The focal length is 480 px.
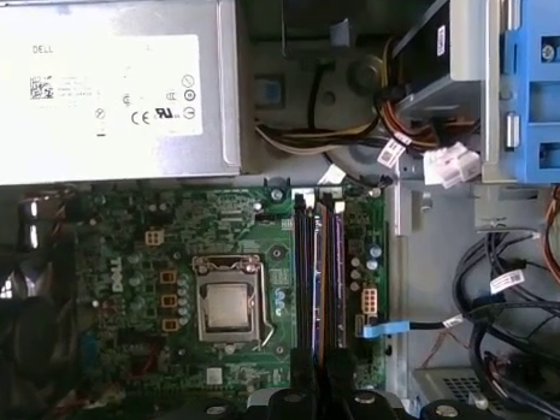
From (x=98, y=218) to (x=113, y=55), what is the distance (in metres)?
0.178

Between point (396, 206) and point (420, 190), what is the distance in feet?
0.069

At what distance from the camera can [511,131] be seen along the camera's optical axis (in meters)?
0.201

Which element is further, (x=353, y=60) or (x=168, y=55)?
(x=353, y=60)

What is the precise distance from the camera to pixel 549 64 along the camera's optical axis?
0.193 m

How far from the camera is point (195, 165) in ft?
0.686

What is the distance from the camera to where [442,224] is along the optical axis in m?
0.369

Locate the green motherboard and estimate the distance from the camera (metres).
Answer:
(135, 274), 0.358 metres

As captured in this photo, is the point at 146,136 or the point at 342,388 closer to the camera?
the point at 342,388

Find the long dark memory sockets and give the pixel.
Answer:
(318,274)

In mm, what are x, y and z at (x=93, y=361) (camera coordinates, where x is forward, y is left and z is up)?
(363, 144, -117)

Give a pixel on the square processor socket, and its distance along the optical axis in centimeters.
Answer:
(228, 309), 35.3 centimeters

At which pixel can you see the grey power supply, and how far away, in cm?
[88, 88], 20.7 cm

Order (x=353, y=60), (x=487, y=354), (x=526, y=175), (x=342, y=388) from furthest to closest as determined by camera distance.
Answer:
1. (x=353, y=60)
2. (x=487, y=354)
3. (x=526, y=175)
4. (x=342, y=388)

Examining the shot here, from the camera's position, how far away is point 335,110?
0.356 m

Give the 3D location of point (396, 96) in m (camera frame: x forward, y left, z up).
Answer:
(0.288, -0.070, 0.068)

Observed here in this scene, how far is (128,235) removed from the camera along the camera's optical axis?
0.355m

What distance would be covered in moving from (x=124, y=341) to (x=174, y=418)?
28.2 centimetres

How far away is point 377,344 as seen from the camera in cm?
36.0

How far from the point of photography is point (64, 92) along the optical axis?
8.15 inches

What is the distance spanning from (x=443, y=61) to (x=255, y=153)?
147 millimetres
